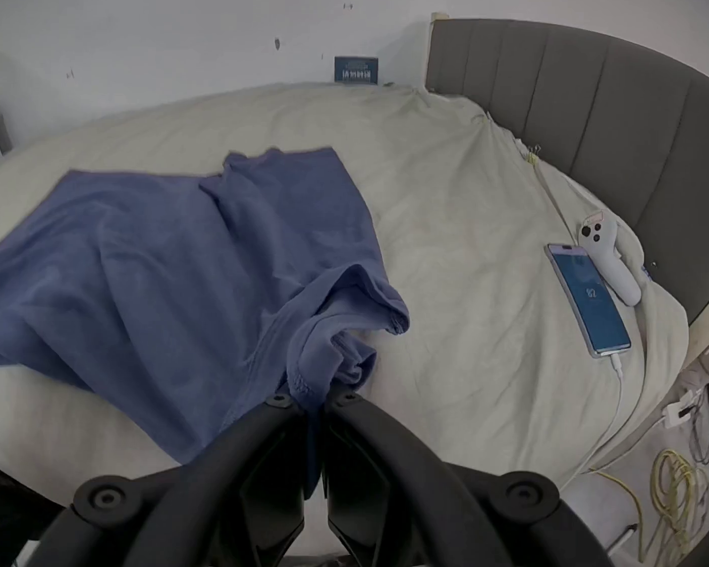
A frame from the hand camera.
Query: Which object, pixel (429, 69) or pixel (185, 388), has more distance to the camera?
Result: pixel (429, 69)
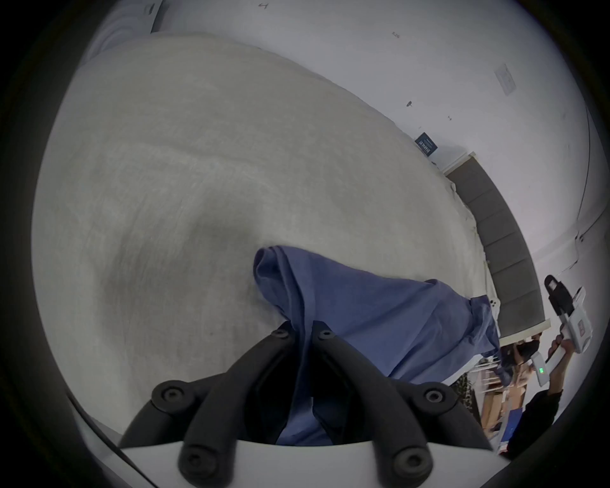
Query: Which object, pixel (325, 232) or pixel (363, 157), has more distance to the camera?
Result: pixel (363, 157)
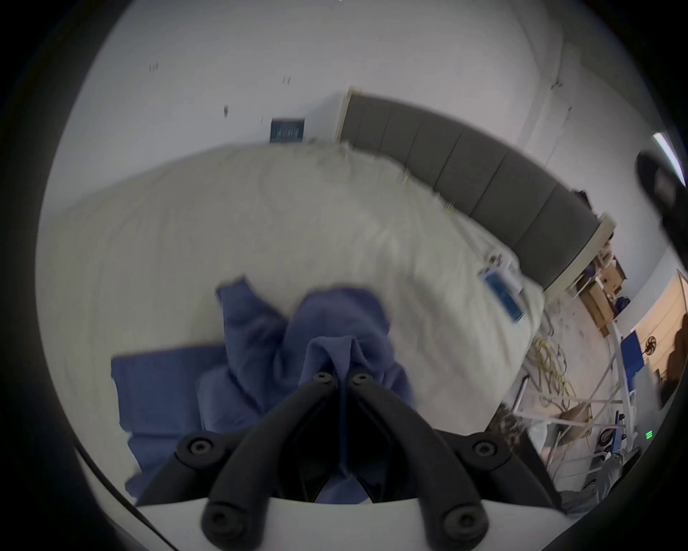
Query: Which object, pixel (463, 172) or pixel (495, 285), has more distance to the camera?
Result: pixel (463, 172)
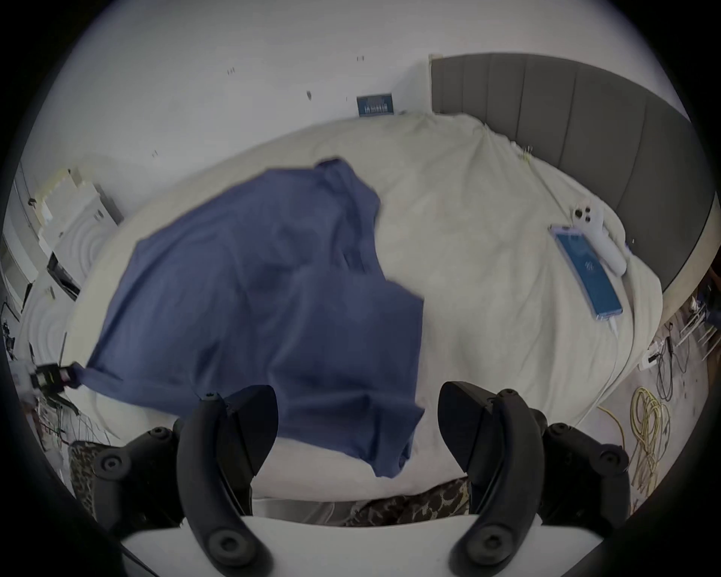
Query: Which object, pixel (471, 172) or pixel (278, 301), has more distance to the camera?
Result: pixel (471, 172)
